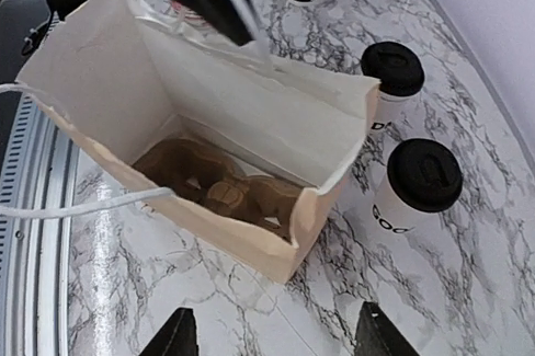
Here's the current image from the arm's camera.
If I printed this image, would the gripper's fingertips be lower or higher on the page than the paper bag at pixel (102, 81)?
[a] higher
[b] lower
b
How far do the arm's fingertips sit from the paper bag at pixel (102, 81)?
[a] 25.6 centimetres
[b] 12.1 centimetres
a
